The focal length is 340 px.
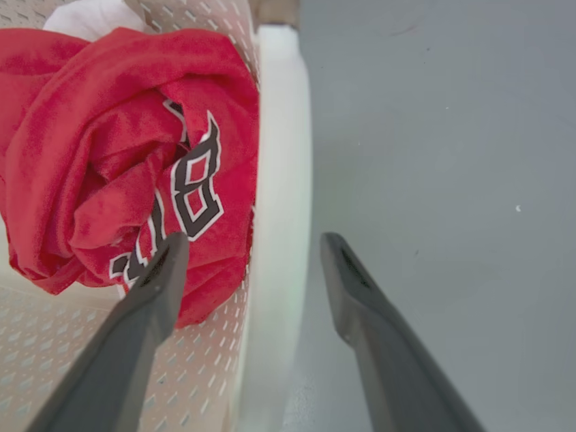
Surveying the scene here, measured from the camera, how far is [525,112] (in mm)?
222

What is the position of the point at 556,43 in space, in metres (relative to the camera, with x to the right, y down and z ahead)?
(0.159, -0.103, 0.214)

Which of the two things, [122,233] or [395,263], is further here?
[395,263]

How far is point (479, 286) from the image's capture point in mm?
241

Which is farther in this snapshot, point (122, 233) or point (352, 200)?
point (352, 200)

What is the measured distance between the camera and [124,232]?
0.539 feet

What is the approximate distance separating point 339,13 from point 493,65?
3.87 inches

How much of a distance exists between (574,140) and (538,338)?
133mm

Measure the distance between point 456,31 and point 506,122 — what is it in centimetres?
6.4

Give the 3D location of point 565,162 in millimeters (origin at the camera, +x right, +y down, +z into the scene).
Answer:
(172, -33, 226)

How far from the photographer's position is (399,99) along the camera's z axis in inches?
8.74

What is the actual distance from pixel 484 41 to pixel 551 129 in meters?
0.069

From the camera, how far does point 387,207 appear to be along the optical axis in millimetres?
234

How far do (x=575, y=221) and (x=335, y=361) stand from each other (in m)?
0.184

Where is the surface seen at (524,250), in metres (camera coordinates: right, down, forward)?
(0.154, 0.023, 0.236)

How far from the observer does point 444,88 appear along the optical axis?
0.723 ft

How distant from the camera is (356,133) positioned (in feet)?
0.743

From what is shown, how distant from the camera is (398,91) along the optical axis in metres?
0.221

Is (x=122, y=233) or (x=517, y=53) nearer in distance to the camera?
(x=122, y=233)

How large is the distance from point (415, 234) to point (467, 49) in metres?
0.117

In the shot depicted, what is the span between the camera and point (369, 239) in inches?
9.37
